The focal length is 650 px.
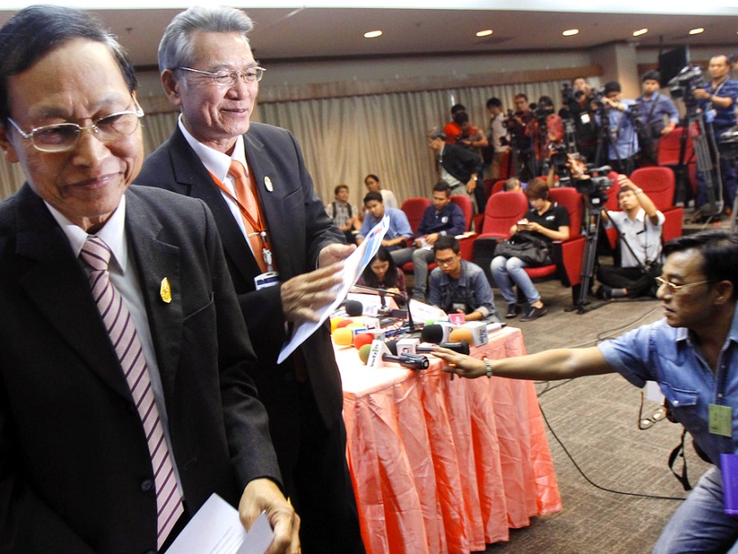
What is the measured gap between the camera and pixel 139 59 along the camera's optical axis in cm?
816

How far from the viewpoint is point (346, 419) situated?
226 cm

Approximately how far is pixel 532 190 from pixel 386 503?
4.58 meters

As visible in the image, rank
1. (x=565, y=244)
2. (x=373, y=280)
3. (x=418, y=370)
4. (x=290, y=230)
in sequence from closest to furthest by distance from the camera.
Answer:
(x=290, y=230)
(x=418, y=370)
(x=373, y=280)
(x=565, y=244)

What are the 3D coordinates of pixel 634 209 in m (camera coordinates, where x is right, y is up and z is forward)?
(2.38, 0.60, 5.85)

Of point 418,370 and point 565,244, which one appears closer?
point 418,370

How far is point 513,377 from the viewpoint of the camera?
2.18 m

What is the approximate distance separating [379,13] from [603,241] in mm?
3586

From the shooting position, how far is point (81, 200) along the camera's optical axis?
81 cm

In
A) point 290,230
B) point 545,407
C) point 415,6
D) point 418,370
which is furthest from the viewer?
point 415,6

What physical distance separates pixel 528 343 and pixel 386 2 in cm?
417

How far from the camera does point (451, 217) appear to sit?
730 cm

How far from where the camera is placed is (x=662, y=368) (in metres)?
1.96

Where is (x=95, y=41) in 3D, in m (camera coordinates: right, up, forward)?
(-0.34, 0.29, 0.81)

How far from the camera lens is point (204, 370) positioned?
0.94m

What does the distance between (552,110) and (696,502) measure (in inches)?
310

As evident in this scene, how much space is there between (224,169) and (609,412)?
122 inches

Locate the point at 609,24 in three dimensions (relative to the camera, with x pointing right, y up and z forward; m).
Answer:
(3.81, 4.01, 10.34)

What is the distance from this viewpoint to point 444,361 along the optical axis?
2252 mm

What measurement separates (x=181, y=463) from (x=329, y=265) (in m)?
0.55

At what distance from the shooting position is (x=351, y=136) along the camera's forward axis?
10399 millimetres

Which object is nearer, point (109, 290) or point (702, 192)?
point (109, 290)

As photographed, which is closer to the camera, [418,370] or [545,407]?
[418,370]
